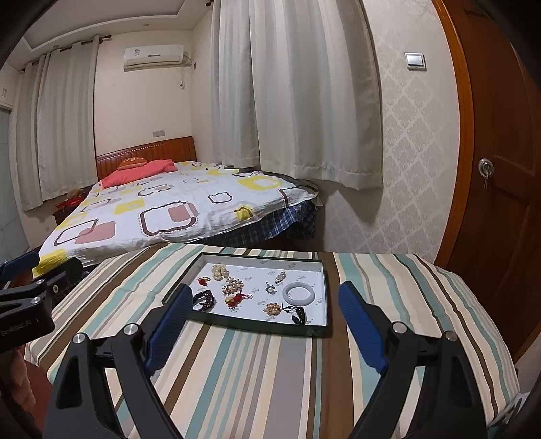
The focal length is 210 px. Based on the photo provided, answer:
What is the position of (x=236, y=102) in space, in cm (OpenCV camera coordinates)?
(-20.0, -94.3, 128.9)

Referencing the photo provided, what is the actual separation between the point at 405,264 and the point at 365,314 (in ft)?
1.867

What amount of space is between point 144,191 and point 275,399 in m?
1.412

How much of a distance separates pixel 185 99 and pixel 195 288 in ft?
9.387

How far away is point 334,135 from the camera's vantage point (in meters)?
0.852

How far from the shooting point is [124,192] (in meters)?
1.315

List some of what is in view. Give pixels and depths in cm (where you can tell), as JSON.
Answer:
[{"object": "shallow dark-rimmed tray", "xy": [257, 326], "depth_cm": 34.2}, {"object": "table", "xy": [237, 371], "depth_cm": 27.6}, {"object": "dark bead bracelet", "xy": [204, 301]}, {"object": "white bangle", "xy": [298, 293]}, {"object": "wooden door", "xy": [500, 203]}, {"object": "red tassel charm", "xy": [237, 298], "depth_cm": 42.8}]

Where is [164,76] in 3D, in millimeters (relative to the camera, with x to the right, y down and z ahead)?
(-1347, -2108, 1976)

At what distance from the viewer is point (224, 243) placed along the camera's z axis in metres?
0.925

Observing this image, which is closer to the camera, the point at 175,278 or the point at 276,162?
the point at 175,278

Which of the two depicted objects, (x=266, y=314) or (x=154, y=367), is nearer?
(x=154, y=367)

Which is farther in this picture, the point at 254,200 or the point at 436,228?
the point at 254,200

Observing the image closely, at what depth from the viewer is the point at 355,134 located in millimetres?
725

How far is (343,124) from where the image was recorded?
2.470 ft

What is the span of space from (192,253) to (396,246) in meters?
0.873

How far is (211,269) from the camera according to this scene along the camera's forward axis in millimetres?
530

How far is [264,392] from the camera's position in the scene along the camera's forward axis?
24.1cm

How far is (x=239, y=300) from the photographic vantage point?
16.97 inches
